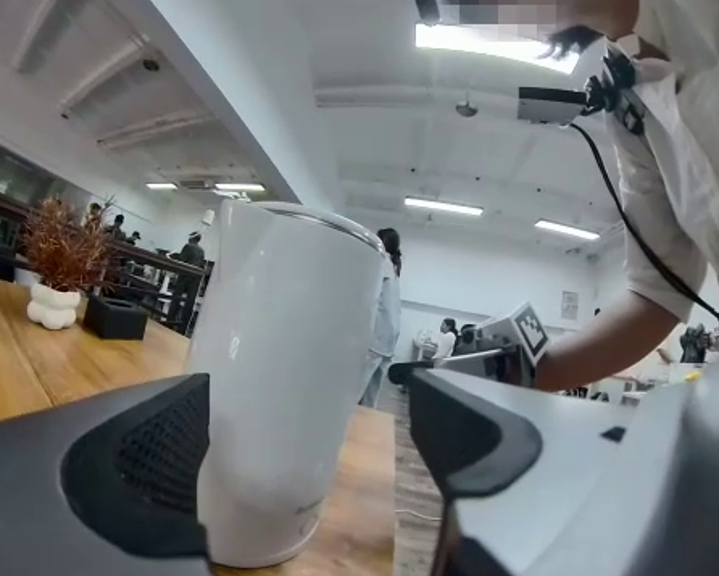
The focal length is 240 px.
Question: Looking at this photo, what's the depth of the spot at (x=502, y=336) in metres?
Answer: 0.29 meters

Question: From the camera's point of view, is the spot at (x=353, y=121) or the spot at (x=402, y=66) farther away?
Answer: the spot at (x=353, y=121)

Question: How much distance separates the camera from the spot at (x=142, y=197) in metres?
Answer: 4.63 meters

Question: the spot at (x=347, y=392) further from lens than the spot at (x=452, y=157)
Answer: nope

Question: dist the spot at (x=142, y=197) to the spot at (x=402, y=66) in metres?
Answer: 6.83 meters

